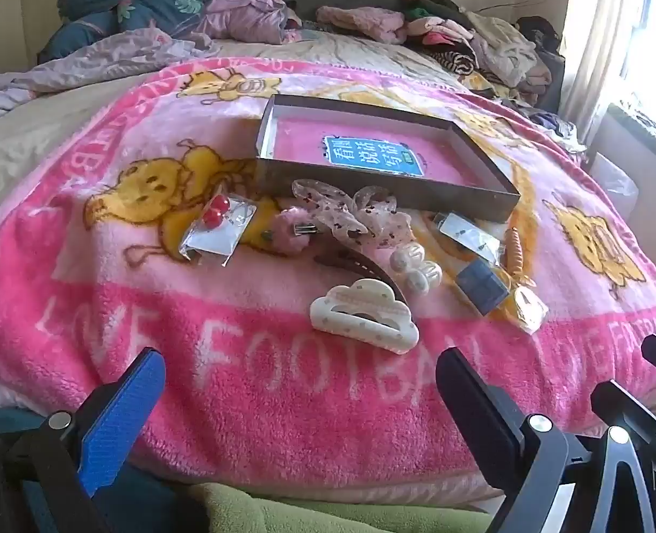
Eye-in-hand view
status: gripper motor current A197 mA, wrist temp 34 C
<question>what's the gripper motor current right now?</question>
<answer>the gripper motor current is A197 mA.</answer>
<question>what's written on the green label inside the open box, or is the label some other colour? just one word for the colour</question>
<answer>blue</answer>
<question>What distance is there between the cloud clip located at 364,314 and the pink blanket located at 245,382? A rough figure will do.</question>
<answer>4in</answer>
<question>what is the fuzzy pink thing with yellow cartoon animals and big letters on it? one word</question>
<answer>blanket</answer>
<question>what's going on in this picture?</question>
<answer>a bed with a pink cartoon blanket has an open box and a bunch of hair accessories laid out on it, with dark gripper jaws at the bottom edges and a pile of clothes at the back.</answer>
